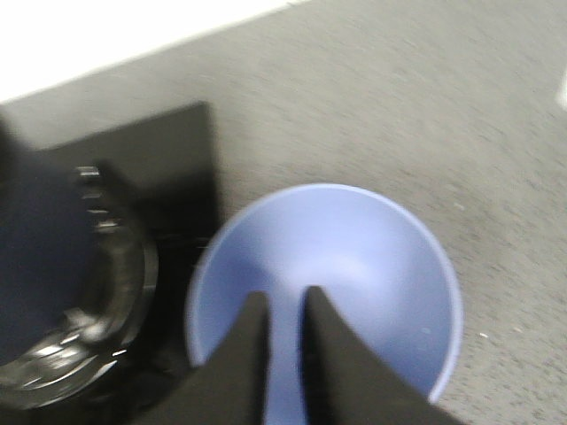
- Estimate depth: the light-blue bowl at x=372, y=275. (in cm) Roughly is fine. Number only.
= 30
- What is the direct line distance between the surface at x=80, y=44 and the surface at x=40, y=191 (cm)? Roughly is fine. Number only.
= 28
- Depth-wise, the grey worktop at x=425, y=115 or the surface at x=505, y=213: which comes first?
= surface at x=505, y=213
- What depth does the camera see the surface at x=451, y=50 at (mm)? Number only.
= 401
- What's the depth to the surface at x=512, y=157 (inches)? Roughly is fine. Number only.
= 13
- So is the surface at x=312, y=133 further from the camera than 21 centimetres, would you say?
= yep
